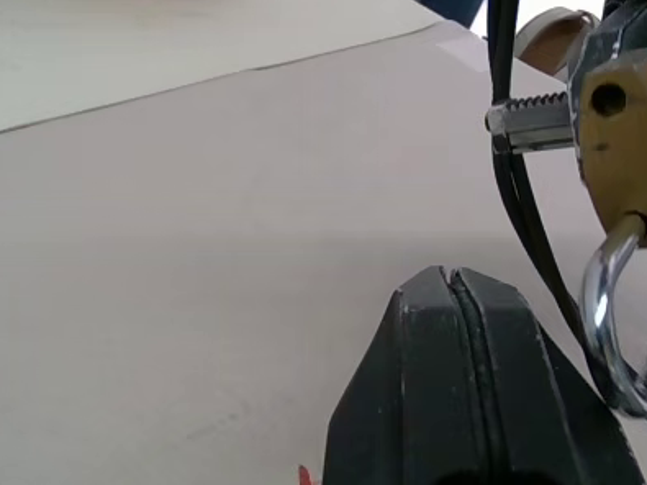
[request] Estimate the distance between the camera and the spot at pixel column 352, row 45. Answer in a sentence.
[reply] That's 530 mm.
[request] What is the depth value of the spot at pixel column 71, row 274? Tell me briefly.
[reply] Close to 248 mm.
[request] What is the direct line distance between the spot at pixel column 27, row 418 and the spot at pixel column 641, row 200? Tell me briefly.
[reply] Around 185 mm.
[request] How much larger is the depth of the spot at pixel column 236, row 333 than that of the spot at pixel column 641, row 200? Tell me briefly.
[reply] 169 mm.
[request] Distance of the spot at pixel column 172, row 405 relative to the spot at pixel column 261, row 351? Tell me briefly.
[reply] Roughly 41 mm.
